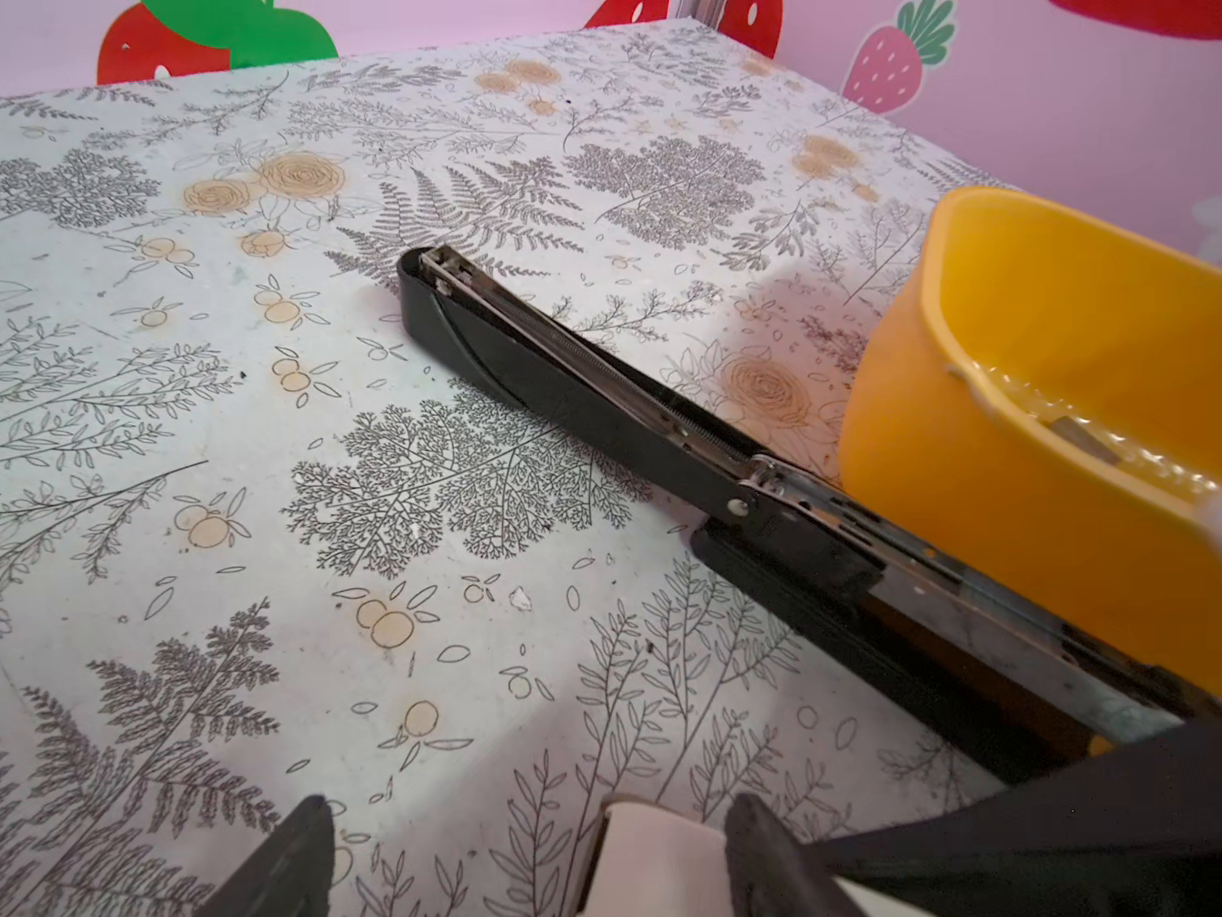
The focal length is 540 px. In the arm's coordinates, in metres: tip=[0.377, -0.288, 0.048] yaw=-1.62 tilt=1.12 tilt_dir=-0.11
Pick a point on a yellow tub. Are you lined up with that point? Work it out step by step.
Yellow tub: at (1171, 353)
Going straight down, the gripper lands at: (509, 858)
Error right in the image ≈ 0.268 m
Error up in the image ≈ 0.164 m
Image right, in the arm's axes = (cos(yaw), sin(yaw)) = (cos(-1.62), sin(-1.62)) = (-0.049, -0.999)
Image up, in the arm's axes = (-sin(yaw), cos(yaw)) = (0.999, -0.049)
Move = error right × image right + error up × image up = 0.268 × (-0.049, -0.999) + 0.164 × (0.999, -0.049) = (0.151, -0.276) m
Goal = tip + move = (0.377, -0.288) + (0.151, -0.276) = (0.528, -0.564) m
Distance to move = √(0.151² + (-0.276)²) = 0.315 m
Lined up (within 0.02 m)? 0.315 ≥ 0.02, so no
